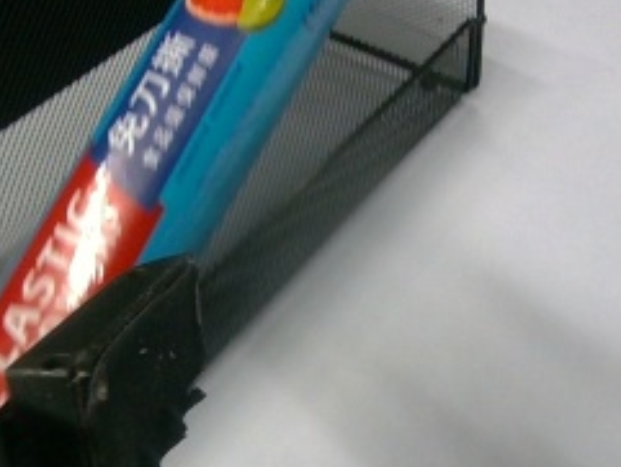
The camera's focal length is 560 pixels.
From where this photo was taken, how far away is pixel (560, 114)?
[A] 31 cm
[B] 13 cm
[C] 20 cm
[D] 48 cm

A

Of pixel (398, 125) and pixel (16, 16), is the latter farther from the camera?
[A] Yes
[B] No

A

how far between pixel (173, 215) and pixel (398, 125)
[A] 12 cm
[B] 59 cm
[C] 128 cm
[D] 27 cm

A

At what distance from the camera does pixel (287, 65) appear?
[A] 11 cm
[B] 16 cm
[C] 23 cm

C

Determine whether pixel (173, 215) is located at a distance greater than 50 cm from the camera.
[A] Yes
[B] No

B

In three-dimensional space, how far apart are pixel (287, 65) and pixel (346, 122)?
[A] 23 cm
[B] 11 cm

B

Pixel (346, 122) or pixel (297, 359), which one's closer?
[A] pixel (297, 359)
[B] pixel (346, 122)

A

